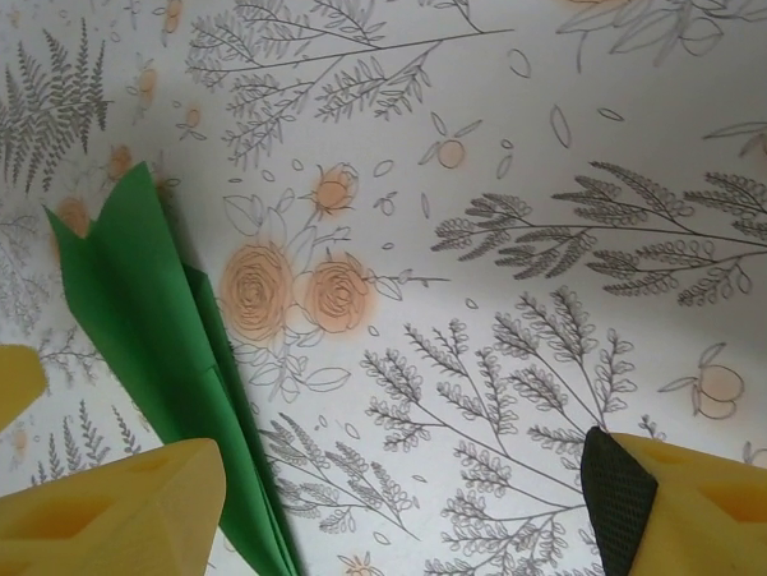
Query: What's the along-axis gap between the gripper tips and the paper plane at pixel column 142, row 302? Answer in a sentence.
Result: Along the gripper's pointing direction, the paper plane at pixel column 142, row 302 lies ahead of the fingertips by 12.7 centimeters.
Query: how far sideways is the paper plane at pixel column 142, row 302 from the tool tip
Answer in a sentence.
Result: Compared with the fingertips, the paper plane at pixel column 142, row 302 sits off to the side by 11.7 centimeters left.
